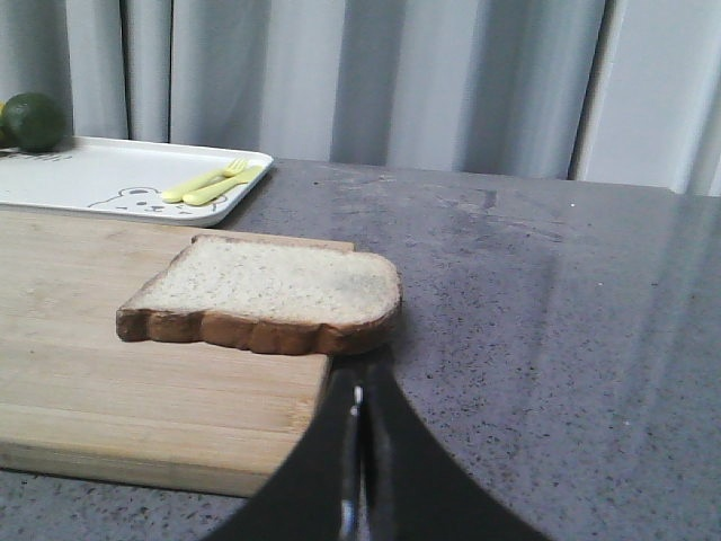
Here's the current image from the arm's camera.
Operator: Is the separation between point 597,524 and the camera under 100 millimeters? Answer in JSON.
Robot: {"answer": false}
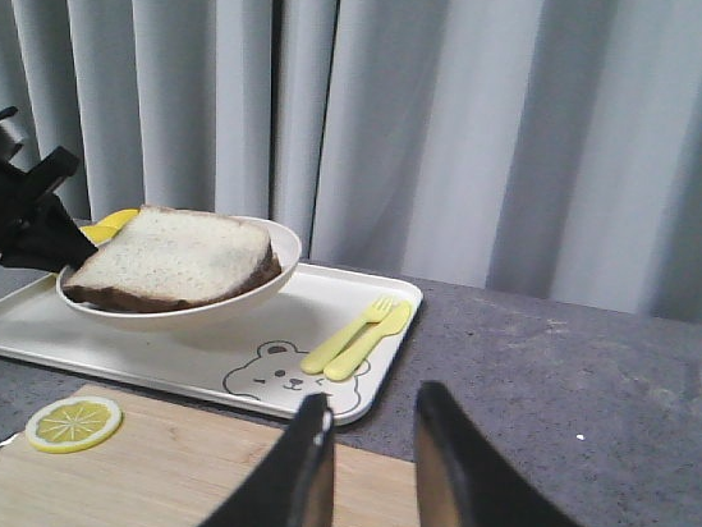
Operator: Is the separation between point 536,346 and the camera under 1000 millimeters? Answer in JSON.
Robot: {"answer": true}
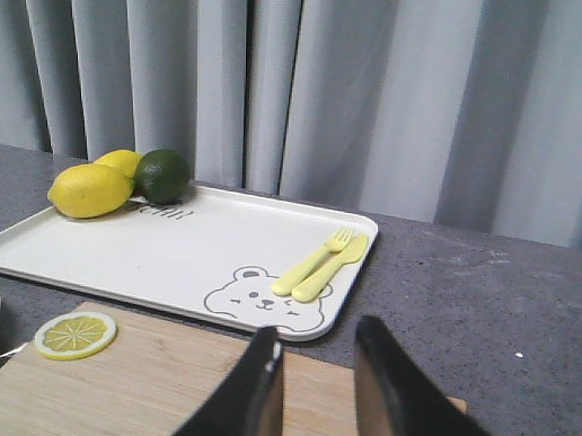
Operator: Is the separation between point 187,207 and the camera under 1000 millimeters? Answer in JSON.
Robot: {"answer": true}
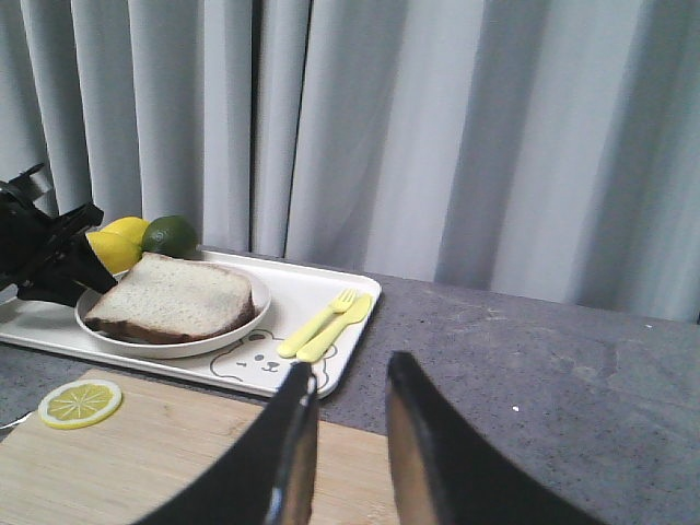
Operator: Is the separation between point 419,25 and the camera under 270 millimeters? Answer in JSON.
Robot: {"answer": false}
